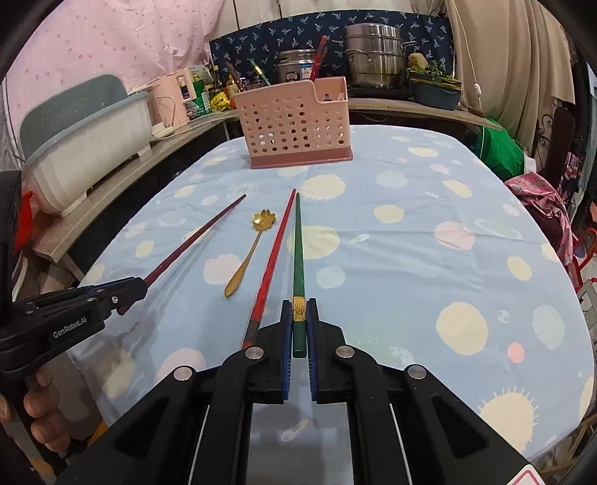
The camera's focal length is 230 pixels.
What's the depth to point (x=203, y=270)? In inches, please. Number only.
8.9
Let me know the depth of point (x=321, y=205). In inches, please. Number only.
10.9
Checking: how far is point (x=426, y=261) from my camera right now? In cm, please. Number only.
18.8
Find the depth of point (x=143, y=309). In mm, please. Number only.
195
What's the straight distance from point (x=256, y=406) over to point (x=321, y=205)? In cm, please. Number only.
22.4
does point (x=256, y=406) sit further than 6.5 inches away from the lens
no
